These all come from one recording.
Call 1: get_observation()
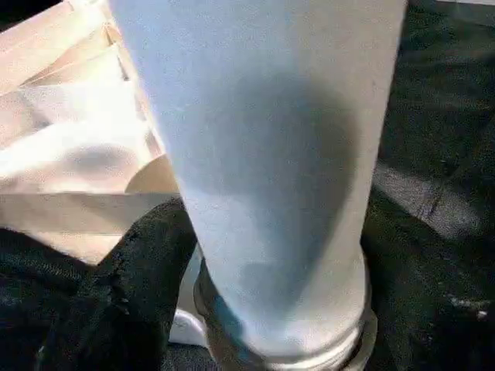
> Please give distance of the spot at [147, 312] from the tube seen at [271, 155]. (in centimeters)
4.8 cm
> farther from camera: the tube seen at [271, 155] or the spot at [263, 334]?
the spot at [263, 334]
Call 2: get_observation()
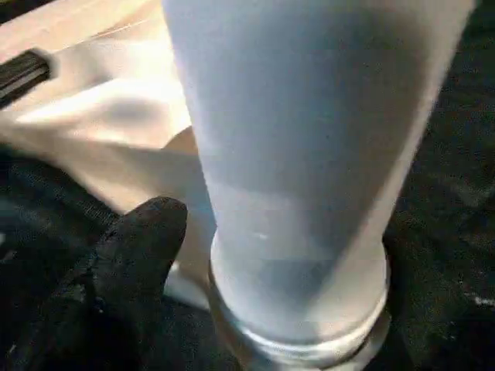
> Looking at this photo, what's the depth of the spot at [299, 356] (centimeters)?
7.7 cm
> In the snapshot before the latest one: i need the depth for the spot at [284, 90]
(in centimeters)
4.2 cm
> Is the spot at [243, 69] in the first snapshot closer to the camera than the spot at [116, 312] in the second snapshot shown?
yes
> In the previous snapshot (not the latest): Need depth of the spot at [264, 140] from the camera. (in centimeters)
4.6 cm
